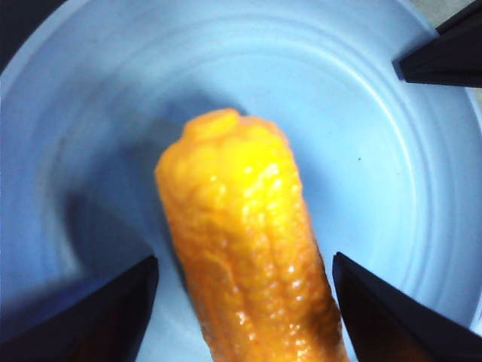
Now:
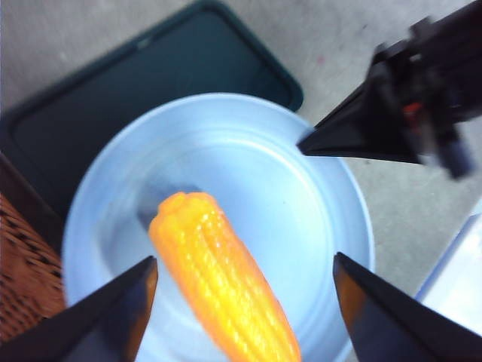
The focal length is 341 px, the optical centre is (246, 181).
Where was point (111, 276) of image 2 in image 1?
[72, 254]
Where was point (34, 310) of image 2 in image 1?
out of view
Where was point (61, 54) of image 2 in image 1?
out of view
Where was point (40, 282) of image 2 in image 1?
out of view
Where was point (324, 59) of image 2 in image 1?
out of view
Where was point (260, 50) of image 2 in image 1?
out of view
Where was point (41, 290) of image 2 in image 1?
out of view
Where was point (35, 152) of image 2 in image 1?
out of view
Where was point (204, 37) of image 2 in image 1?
out of view
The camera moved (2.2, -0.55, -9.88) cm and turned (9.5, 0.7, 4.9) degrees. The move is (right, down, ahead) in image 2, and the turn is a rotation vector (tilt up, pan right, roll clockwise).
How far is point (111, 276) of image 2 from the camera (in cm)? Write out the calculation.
Same point in image 1: (72, 254)
Lens distortion: small
With the camera's turn undone = (72, 254) rotated by (-9.5, -0.7, -4.9) degrees = (67, 333)
Disparity in y = 333 - 276 = 57 px
Pixels from centre = 333 - 181 = 152 px
Depth = (focal length × move down - pixels from centre × move ahead) / disparity = (341 × (-0.55) - 152 × (-9.88)) / 57 = (-187.55 - (-1501.76)) / 57 = 1314.21 / 57 = 23.1 cm
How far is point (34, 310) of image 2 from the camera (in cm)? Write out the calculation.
Same point in image 1: out of view, so can't triangulate
Depth by eye ≈ 26.1 cm
